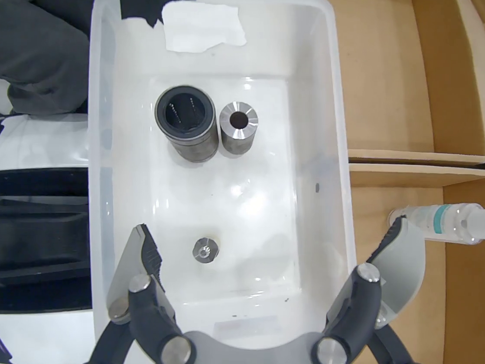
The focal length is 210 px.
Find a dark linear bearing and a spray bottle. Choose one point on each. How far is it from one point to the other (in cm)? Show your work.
Dark linear bearing: at (187, 121), depth ≈ 22.4 cm
Spray bottle: at (460, 223), depth ≈ 18.5 cm
Difference in the image plane ≈ 29.0 cm
Depth difference = 22.4 − 18.5 = 3.9 cm
Total distance = √(difference in the image plane² + depth difference²) = √(29.0² + 3.9²) = 29.3 cm
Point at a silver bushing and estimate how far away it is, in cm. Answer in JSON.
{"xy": [238, 126], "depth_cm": 21.7}
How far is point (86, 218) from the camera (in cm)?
50.3
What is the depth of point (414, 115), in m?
0.288
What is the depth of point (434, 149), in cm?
28.9
